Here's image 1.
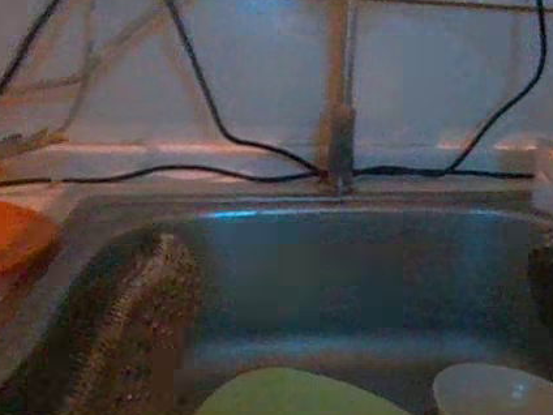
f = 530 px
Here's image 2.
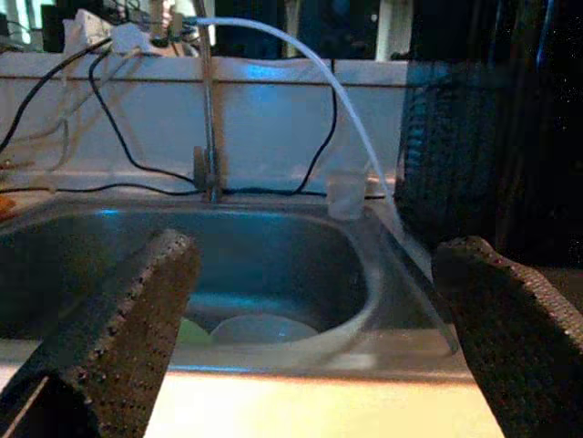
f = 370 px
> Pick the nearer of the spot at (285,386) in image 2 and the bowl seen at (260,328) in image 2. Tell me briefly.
The spot at (285,386) in image 2 is nearer the lens.
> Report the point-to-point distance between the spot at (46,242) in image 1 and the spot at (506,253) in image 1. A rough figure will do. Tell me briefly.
roughly 43 cm
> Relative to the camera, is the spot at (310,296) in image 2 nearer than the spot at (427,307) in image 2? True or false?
False.
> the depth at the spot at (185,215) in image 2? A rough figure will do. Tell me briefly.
It's about 59 cm away.
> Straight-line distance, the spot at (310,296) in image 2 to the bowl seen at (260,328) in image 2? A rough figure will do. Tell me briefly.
10 cm
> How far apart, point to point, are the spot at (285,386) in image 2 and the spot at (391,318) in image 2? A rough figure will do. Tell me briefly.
Somewhere around 12 cm.
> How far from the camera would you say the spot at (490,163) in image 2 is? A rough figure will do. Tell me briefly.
Approximately 30 cm.
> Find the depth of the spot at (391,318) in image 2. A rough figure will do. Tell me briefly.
That's 30 cm.
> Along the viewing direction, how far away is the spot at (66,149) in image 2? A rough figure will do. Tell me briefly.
About 66 cm.
